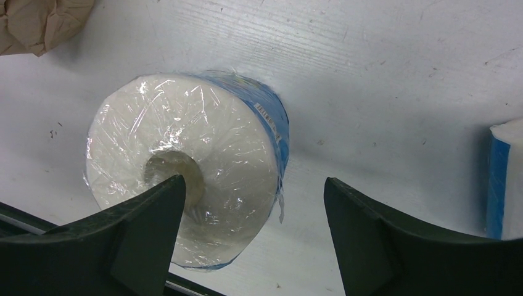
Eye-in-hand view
Relative to my fingertips, how far to the side is the blue-wrapped paper towel roll at (506, 166)?
A: right 15.4 cm B: left 15.4 cm
A: right 15.4 cm
Tell me whether the jaws would still fall short of the blue-wrapped paper towel roll at (506, 166) once pushed 3 cm along their axis.
A: No B: Yes
A: No
